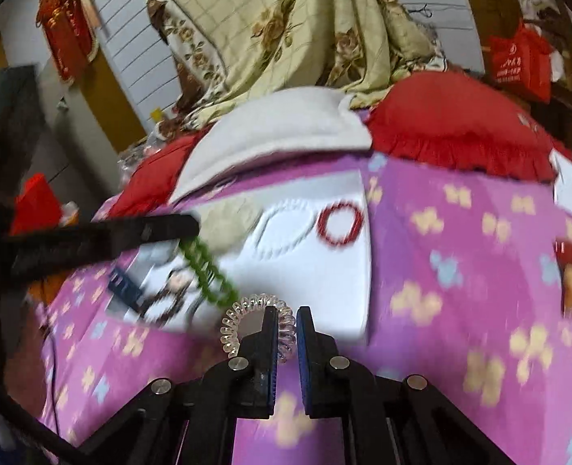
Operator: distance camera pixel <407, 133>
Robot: 13.5 in
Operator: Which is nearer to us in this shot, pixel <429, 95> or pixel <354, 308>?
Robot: pixel <354, 308>
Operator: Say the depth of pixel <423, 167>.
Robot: 12.1 in
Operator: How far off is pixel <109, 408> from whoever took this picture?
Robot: 7.2 in
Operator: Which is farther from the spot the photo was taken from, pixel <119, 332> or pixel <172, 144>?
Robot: pixel <172, 144>
